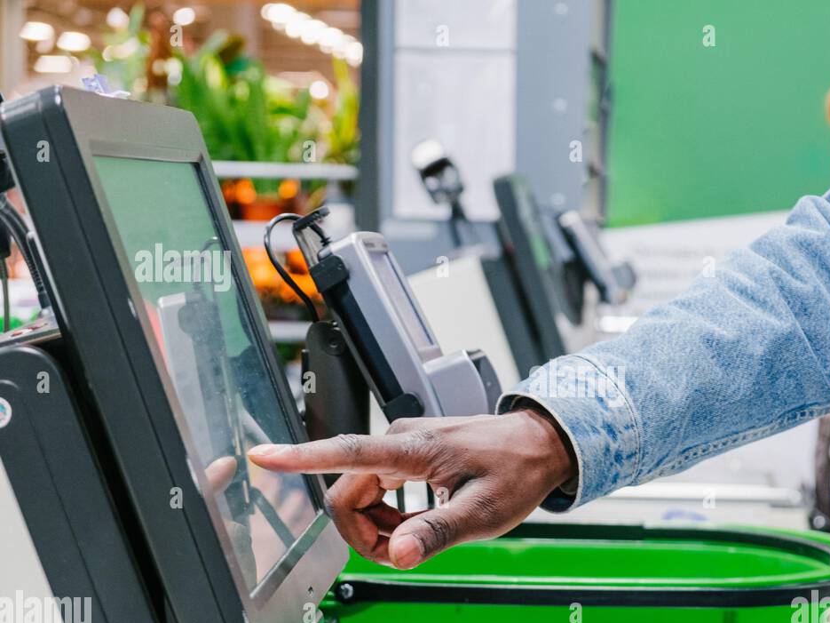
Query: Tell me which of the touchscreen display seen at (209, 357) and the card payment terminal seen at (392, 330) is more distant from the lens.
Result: the card payment terminal
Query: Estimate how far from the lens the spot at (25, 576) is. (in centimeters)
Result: 87.7 cm
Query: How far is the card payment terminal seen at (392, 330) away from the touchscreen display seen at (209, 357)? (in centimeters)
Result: 24.2 cm
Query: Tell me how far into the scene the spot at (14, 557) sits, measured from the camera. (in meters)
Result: 0.877 m
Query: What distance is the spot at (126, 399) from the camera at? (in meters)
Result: 0.854 m
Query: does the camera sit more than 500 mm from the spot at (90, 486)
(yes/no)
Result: yes
